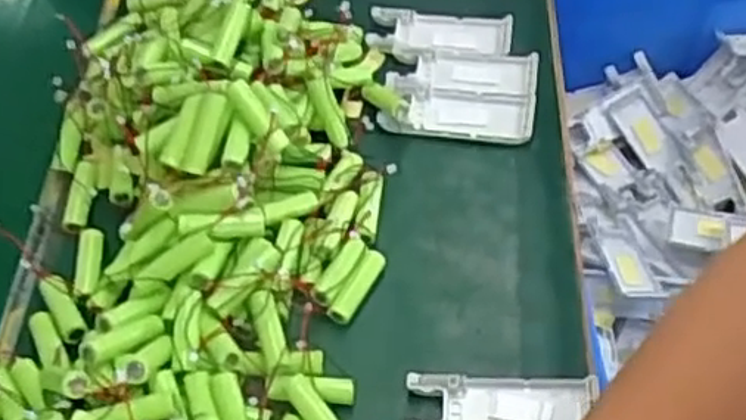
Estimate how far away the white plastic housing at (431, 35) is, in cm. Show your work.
Edges: (366, 35), (511, 44)
True span ≈ 10.8 cm
Span in the image = sqrt((511 - 366)^2 + (44 - 35)^2) = 145 px
Focal length ≈ 930 px
Distance = focal length * true span / span in the image = 930 * 10.8 / 145 = 69.3 cm
